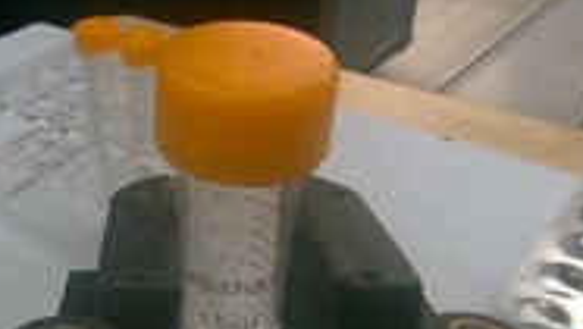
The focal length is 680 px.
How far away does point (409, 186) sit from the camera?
16.82 inches

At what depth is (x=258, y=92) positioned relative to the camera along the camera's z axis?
0.224 ft

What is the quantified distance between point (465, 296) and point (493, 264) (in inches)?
1.23

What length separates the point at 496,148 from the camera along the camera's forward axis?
511mm

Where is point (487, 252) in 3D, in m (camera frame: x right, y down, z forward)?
(0.102, 0.048, 0.378)

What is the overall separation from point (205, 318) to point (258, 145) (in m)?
0.03

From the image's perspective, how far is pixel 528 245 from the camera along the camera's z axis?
15.09 inches

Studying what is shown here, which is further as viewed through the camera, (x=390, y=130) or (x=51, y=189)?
(x=390, y=130)

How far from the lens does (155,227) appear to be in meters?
0.09

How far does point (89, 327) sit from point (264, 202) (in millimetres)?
24

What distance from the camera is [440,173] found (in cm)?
44.2

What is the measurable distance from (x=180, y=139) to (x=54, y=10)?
1.12 metres

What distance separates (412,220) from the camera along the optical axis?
39.8 centimetres

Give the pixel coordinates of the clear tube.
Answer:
(236,274)

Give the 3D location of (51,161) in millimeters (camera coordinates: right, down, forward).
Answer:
(-131, -2, 361)

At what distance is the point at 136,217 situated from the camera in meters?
0.09

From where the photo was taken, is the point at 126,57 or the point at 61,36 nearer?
the point at 126,57

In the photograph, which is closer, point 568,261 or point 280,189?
point 280,189
